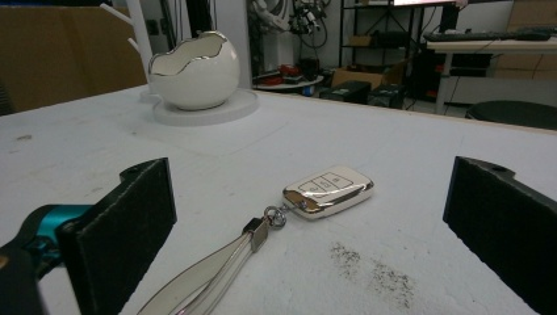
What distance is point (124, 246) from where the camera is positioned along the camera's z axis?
66mm

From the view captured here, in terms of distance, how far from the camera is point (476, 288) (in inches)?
5.82

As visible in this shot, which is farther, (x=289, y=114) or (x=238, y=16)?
(x=238, y=16)

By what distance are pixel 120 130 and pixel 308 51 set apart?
349.1 centimetres

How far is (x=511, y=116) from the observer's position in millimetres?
920

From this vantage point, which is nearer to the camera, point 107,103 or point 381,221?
point 381,221

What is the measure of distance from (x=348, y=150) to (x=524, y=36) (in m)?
1.340

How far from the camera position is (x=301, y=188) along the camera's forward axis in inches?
8.56

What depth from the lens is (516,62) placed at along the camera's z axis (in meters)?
1.546

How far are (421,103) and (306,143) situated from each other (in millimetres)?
2604

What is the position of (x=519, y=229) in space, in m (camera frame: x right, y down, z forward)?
(0.059, 0.018, 0.069)

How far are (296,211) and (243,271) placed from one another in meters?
0.059

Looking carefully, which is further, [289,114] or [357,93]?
[357,93]

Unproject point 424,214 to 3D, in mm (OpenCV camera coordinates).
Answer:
(105, 41, 204)

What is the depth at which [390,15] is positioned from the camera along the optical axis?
9.583ft

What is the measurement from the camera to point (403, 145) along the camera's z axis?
1.017 ft

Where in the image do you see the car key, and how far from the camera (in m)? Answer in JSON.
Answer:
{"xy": [329, 192], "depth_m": 0.212}

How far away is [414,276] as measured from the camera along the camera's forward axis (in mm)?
156
